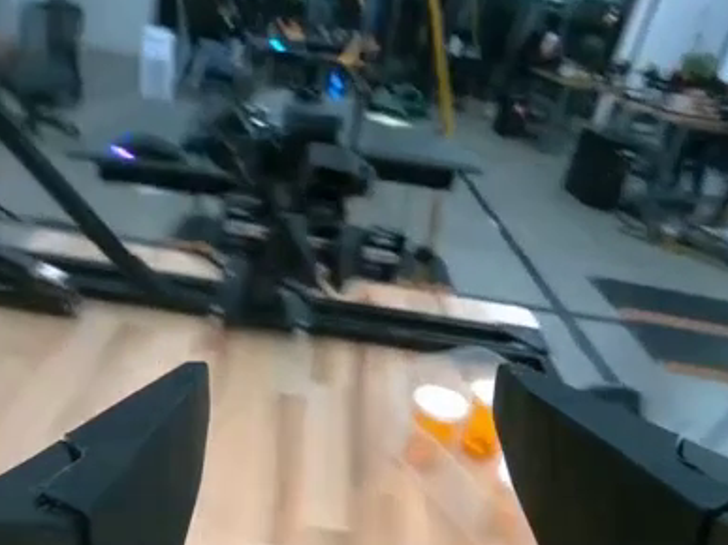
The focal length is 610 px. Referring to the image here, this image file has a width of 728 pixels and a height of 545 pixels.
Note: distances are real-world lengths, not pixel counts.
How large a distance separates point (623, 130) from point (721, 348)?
2672 millimetres

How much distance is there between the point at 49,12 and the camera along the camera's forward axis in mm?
3501

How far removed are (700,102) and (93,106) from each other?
172.22 inches

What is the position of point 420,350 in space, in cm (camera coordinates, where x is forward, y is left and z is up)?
(78.9, -7.0, -10.0)

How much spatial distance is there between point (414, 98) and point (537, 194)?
3774 millimetres

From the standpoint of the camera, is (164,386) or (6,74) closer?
(164,386)

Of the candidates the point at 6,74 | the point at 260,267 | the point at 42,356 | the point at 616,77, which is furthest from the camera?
the point at 616,77

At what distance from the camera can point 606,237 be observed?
4.368 metres

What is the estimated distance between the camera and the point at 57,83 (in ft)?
12.139

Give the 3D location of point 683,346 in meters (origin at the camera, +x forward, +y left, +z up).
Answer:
(3.008, -1.487, -0.349)

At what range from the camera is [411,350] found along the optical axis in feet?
2.574

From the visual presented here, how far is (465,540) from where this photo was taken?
20.56 inches

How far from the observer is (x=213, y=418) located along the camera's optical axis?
0.586m

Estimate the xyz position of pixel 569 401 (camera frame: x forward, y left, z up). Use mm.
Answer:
(91, -29, -19)

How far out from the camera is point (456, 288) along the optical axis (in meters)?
3.144

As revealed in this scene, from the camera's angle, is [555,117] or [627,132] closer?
[627,132]

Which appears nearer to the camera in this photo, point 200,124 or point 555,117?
point 200,124

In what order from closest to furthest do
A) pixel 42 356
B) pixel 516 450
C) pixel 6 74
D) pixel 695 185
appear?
1. pixel 516 450
2. pixel 42 356
3. pixel 6 74
4. pixel 695 185

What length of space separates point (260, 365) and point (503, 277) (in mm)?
2838

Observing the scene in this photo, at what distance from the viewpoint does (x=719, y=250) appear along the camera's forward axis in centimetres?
443.9

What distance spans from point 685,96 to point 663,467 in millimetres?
5590

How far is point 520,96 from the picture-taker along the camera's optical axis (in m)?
6.250

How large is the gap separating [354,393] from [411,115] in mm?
1005
